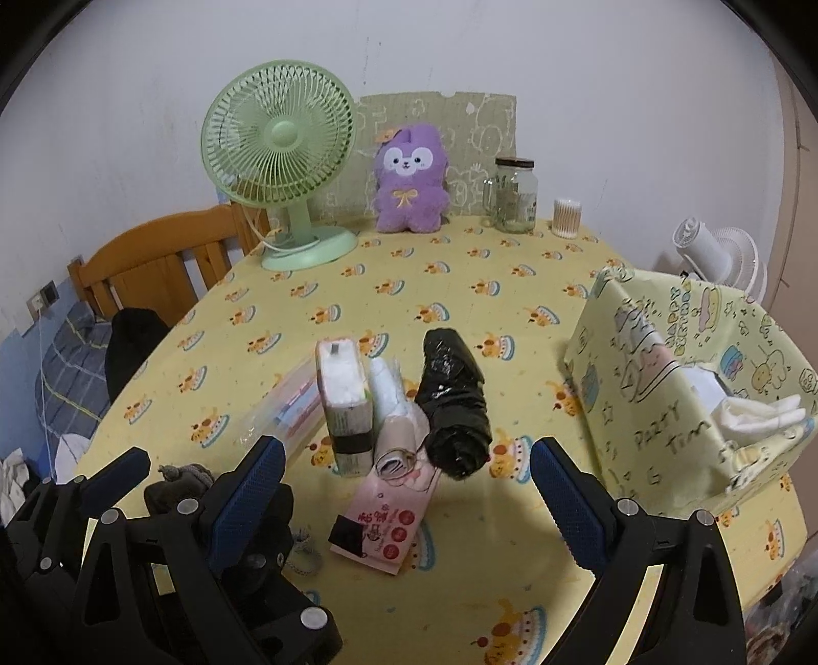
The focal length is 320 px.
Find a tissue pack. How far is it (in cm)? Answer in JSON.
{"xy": [344, 404], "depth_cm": 14.2}
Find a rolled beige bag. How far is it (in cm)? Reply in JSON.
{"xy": [396, 445], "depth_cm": 16.3}
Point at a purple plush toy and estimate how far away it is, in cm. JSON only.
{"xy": [409, 179], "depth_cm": 48.6}
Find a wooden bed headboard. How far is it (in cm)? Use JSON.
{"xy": [154, 261], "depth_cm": 64.8}
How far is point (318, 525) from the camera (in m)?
0.16
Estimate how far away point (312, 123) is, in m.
0.31
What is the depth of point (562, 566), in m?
0.12
